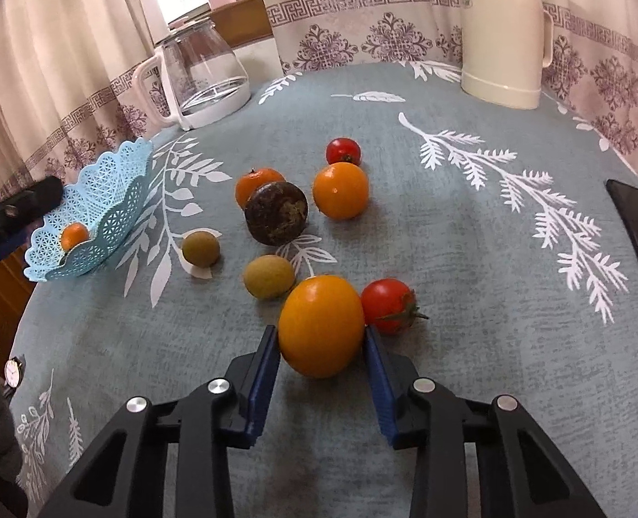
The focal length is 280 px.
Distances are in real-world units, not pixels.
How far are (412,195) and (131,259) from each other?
249 mm

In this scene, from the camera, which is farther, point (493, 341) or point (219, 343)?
point (219, 343)

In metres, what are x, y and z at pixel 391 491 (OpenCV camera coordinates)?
(0.029, 0.092, 0.081)

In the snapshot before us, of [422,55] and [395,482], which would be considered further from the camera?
[422,55]

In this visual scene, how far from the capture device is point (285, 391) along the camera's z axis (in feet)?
0.402

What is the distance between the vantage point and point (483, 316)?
12.4 cm

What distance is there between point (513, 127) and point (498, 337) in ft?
0.822

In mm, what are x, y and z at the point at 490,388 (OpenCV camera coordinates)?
(78, 59, 101)

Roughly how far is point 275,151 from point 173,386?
23.6cm

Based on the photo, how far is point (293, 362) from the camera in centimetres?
10.9

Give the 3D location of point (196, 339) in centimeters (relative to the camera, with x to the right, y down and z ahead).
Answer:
(-7.3, 4.8, 15.3)

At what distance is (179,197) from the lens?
269 mm

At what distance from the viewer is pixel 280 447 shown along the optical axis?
0.103 m

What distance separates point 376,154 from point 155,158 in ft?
1.106

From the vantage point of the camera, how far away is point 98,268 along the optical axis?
0.228 metres

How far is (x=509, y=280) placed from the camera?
0.131 meters

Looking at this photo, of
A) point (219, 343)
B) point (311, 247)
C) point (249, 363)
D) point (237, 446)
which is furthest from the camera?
point (311, 247)

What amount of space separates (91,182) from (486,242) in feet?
1.513

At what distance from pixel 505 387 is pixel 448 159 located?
18.1cm

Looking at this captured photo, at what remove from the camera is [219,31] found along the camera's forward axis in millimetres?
473

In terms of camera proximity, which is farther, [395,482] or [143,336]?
[143,336]

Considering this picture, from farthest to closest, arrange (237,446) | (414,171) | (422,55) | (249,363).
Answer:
(422,55) > (414,171) > (249,363) > (237,446)

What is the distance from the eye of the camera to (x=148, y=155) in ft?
0.761
